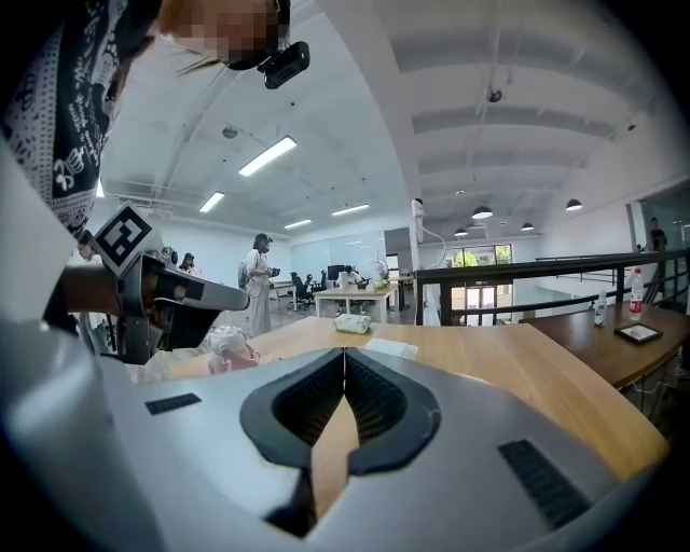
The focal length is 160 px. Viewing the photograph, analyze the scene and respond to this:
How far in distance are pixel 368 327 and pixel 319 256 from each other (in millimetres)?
5404

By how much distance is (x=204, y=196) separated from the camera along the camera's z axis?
3703 millimetres

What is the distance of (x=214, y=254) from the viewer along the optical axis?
4219 mm

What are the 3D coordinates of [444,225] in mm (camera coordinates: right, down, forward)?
(3533, -1625, 5206)

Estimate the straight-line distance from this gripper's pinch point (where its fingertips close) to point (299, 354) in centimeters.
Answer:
51.6

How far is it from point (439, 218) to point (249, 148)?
6001mm

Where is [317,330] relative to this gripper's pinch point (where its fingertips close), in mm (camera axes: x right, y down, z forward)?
(-131, 238, 665)

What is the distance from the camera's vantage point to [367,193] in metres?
5.042

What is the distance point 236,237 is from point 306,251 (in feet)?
8.396

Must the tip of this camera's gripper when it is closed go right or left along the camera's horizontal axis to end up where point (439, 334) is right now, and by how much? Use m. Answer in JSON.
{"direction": "right", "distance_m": 0.395}

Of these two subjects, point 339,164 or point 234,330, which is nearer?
point 234,330

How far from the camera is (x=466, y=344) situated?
47.7cm

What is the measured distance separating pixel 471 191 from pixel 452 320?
5184mm

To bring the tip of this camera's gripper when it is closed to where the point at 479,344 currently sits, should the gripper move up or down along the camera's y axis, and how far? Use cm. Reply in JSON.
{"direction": "down", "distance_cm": 20.6}

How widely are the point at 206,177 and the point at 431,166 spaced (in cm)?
557.6

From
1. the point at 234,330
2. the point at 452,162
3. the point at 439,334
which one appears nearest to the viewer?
the point at 234,330

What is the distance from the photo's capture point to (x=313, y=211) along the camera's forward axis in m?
6.008

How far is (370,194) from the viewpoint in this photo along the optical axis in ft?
16.711

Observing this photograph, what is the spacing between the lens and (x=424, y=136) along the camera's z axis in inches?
96.98

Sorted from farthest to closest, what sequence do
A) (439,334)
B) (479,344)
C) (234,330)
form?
(439,334) > (479,344) > (234,330)

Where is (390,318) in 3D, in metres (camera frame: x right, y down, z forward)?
(0.927, 0.967, 3.214)

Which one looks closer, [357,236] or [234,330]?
[234,330]

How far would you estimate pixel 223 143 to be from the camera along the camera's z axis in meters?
2.212

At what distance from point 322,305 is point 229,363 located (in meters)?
4.178

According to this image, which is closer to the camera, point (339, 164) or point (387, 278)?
point (387, 278)

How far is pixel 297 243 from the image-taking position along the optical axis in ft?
20.680

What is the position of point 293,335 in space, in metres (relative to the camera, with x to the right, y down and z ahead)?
(-0.240, 0.299, 0.712)
